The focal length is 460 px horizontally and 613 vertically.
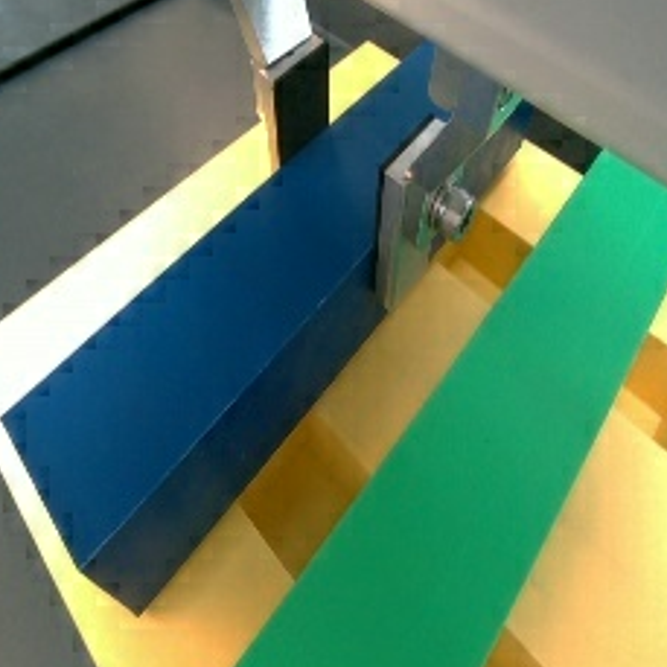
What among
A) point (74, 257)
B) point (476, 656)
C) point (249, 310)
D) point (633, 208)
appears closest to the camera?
point (476, 656)

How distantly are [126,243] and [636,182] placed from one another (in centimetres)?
19.2

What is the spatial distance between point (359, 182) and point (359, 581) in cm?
8.2

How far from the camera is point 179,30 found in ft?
1.185

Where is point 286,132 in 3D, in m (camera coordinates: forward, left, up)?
(0.138, 0.014, 0.046)

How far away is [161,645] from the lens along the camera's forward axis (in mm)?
116

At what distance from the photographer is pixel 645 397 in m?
0.180

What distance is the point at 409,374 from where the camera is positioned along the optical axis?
6.11 inches

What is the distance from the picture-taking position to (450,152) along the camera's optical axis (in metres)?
0.110

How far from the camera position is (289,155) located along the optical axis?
0.473 ft

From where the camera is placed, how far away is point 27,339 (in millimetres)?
157

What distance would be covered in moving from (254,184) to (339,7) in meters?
0.248

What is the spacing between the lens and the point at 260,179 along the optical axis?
19.8 centimetres

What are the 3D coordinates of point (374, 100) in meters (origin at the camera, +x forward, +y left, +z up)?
(0.152, -0.014, 0.059)

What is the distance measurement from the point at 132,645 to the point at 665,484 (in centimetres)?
15.7

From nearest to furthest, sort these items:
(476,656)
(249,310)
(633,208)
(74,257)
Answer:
(476,656) < (249,310) < (633,208) < (74,257)

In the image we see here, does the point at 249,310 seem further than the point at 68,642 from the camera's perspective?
No

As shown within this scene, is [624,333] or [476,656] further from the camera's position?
[624,333]

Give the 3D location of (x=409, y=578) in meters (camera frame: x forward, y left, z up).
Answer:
(0.100, -0.016, -0.040)

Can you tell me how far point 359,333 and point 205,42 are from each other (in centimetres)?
29.1

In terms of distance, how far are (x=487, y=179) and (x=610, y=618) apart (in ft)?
0.413

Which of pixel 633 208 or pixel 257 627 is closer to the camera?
pixel 257 627

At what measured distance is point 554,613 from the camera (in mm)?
123
